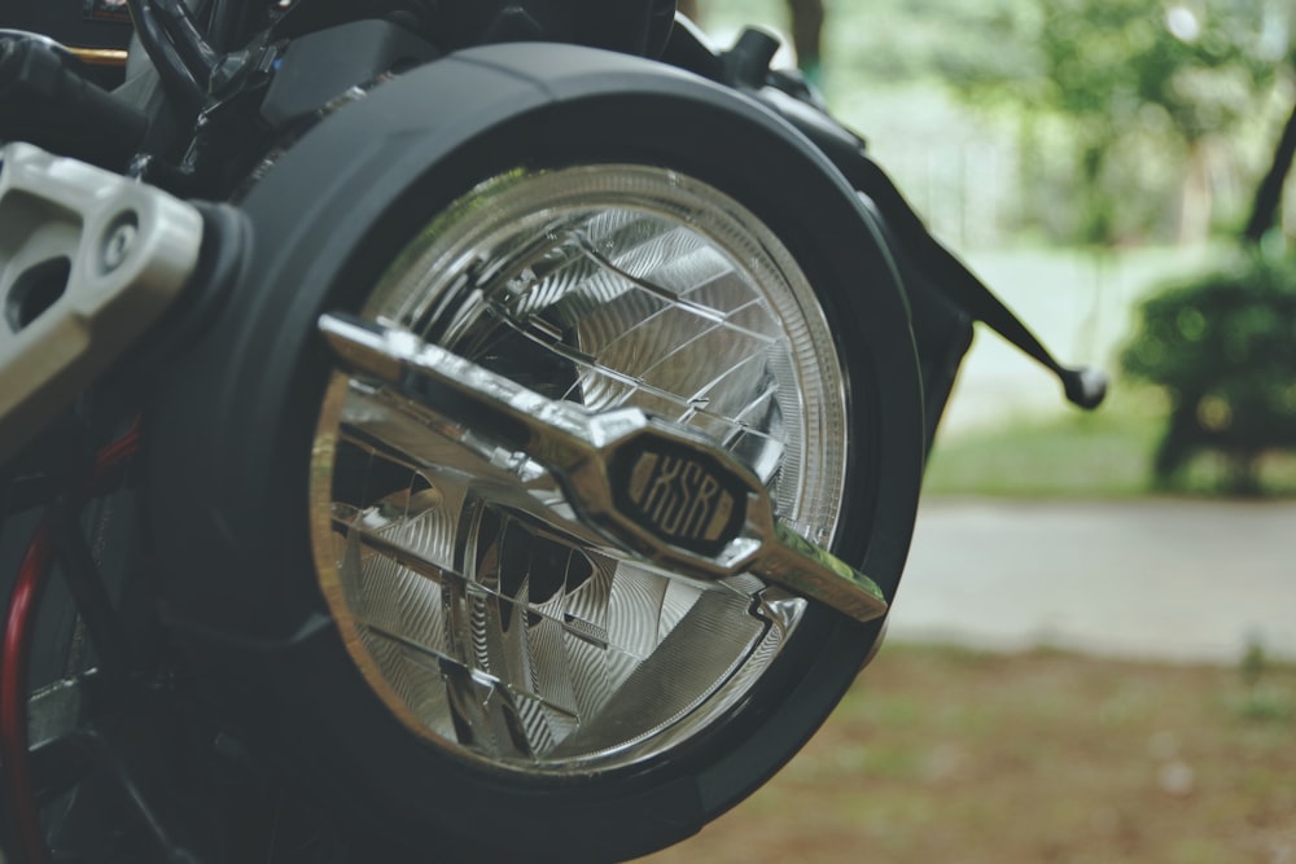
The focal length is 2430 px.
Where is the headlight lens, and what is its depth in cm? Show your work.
Position in the image: (507, 527)
Endpoints: (476, 755), (673, 175)
Apparent span = √((673 - 476)² + (755 - 175)²) = 613 px
True span ≈ 17.6 cm
Distance from the camera = focal length · true span / apparent span = 2430 · 17.6 / 613 = 69.8 cm
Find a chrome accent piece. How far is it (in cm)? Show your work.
Position in the image: (614, 470)
Endpoints: (319, 323), (883, 606)
Apparent span = √((883 - 319)² + (606 - 323)²) = 631 px
True span ≈ 16.9 cm
Distance from the camera = focal length · true span / apparent span = 2430 · 16.9 / 631 = 65.1 cm
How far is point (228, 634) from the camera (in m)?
0.614
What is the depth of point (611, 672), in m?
0.719
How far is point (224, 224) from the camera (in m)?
0.623
